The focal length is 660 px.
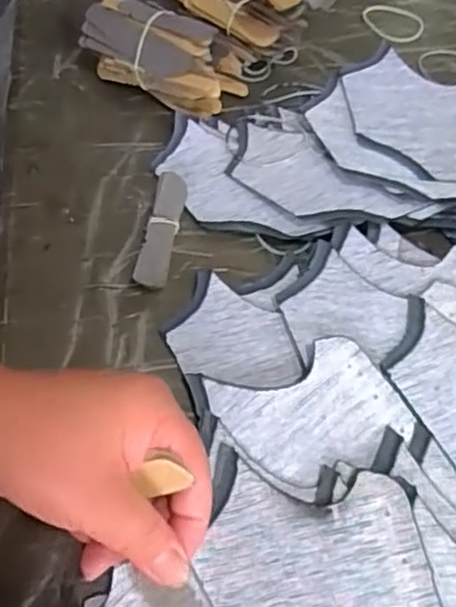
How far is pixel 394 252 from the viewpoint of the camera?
0.422 m

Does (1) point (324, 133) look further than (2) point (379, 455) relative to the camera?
Yes

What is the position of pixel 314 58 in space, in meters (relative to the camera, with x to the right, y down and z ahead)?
(0.074, -0.212, 0.543)

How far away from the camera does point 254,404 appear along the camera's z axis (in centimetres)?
37.4

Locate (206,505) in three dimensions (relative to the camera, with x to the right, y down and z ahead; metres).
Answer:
(-0.010, 0.085, 0.307)

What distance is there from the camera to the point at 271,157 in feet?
1.528

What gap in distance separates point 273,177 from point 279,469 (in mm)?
195

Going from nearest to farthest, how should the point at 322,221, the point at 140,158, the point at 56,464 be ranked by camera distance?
the point at 56,464
the point at 322,221
the point at 140,158

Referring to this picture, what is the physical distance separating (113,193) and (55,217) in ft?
0.146

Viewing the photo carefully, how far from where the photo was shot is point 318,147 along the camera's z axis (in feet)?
1.519

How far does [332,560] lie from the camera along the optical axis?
0.340 m

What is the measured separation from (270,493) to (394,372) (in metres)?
0.094

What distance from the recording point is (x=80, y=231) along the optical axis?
44.5 centimetres

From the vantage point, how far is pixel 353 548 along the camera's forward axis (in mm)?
341

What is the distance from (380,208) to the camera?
427 mm

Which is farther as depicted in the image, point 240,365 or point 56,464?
point 240,365

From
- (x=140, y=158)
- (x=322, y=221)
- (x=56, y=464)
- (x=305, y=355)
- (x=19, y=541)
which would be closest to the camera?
(x=56, y=464)

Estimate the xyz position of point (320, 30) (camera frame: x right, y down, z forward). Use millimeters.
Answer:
(84, -248, 567)

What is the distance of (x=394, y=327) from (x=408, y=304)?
0.017 meters

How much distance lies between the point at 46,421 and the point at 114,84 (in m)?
0.327

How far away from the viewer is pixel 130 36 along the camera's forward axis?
476mm

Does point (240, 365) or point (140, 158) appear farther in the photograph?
point (140, 158)

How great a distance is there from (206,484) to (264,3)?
0.374 metres
